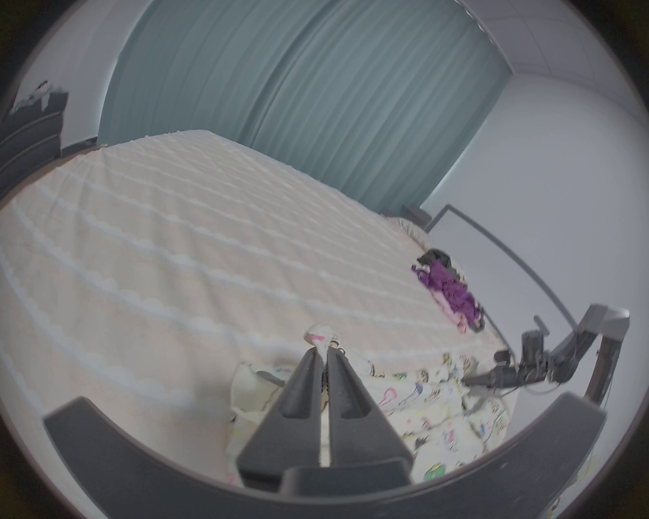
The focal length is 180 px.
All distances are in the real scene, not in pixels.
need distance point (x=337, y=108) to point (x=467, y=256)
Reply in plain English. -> distance from point (x=337, y=108) to point (x=467, y=256) is roughly 4.9 ft
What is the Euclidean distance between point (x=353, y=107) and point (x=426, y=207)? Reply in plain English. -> In the real scene, point (x=353, y=107) and point (x=426, y=207) are separated by 4.0 ft, point to point.
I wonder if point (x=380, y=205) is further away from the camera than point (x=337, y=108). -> Yes
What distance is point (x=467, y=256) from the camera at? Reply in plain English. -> The camera sees point (x=467, y=256) at a depth of 3.7 ft.
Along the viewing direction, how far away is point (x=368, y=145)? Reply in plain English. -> In camera coordinates, point (x=368, y=145) has a depth of 4.1 ft.
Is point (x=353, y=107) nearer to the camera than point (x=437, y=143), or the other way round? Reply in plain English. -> Between point (x=437, y=143) and point (x=353, y=107), the one more in the foreground is point (x=353, y=107).
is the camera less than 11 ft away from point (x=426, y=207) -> Yes
